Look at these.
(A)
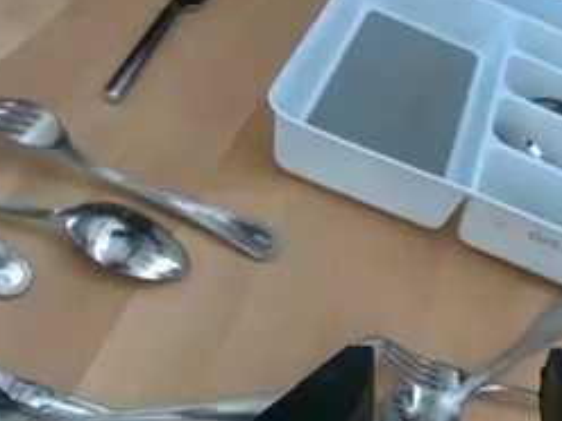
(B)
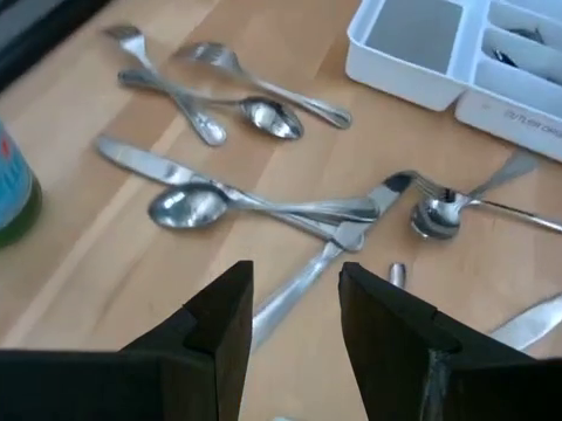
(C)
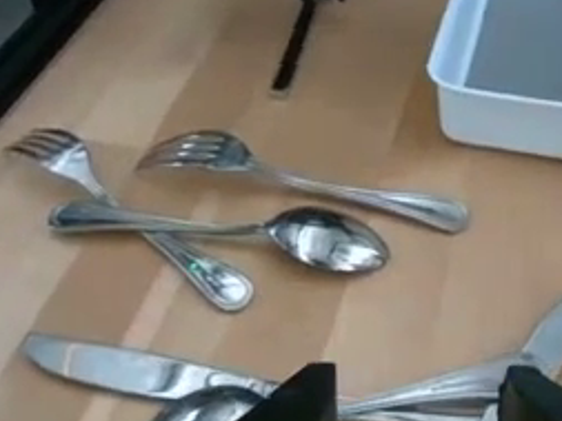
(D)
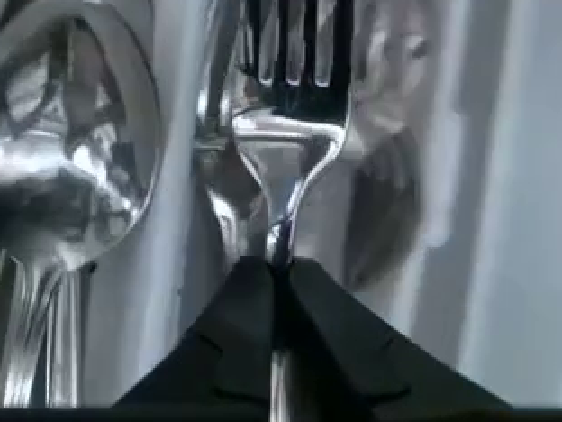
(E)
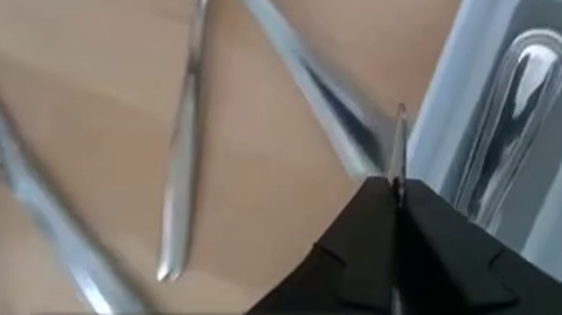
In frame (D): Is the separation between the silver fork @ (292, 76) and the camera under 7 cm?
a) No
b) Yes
a
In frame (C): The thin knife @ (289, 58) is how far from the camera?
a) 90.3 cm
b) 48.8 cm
b
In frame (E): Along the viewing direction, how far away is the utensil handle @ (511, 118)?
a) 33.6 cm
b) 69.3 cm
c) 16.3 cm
c
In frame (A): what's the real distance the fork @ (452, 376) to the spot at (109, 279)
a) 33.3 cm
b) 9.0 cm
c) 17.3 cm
c
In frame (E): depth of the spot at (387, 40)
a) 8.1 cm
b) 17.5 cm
b
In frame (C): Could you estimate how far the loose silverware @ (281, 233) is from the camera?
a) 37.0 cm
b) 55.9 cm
a
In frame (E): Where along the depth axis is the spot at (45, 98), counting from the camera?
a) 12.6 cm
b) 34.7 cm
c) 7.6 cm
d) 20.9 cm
d
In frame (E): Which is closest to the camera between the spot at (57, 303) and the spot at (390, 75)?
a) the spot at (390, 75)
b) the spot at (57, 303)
a
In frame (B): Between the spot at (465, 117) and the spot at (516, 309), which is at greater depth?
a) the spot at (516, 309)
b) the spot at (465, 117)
b
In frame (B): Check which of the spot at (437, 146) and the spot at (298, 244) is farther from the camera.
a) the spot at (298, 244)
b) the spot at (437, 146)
b
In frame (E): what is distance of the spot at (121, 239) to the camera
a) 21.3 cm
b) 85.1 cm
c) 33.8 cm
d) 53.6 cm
a
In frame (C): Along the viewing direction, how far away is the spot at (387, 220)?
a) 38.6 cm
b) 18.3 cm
a
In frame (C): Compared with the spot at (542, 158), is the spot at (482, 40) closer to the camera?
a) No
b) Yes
a
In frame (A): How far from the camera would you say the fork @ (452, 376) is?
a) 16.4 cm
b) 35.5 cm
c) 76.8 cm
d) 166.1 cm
b
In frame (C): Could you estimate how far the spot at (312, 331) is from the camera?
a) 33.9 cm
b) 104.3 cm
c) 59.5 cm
a
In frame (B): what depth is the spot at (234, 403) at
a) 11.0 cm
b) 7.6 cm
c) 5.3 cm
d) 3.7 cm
b
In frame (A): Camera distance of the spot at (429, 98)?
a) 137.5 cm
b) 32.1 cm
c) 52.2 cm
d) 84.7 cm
c
